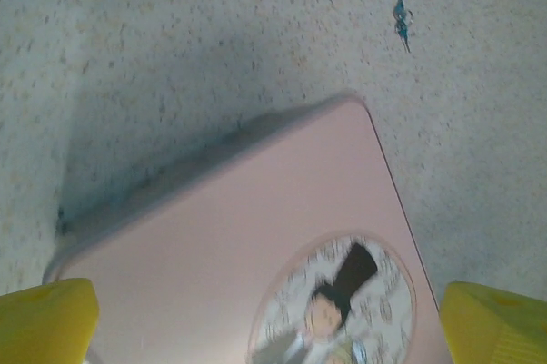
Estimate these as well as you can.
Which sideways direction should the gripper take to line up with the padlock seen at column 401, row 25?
right
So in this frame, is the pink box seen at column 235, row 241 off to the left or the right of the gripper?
left
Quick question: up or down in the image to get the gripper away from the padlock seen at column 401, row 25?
down
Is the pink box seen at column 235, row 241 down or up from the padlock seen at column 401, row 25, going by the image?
down
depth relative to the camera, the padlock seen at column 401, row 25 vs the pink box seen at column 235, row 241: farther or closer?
farther
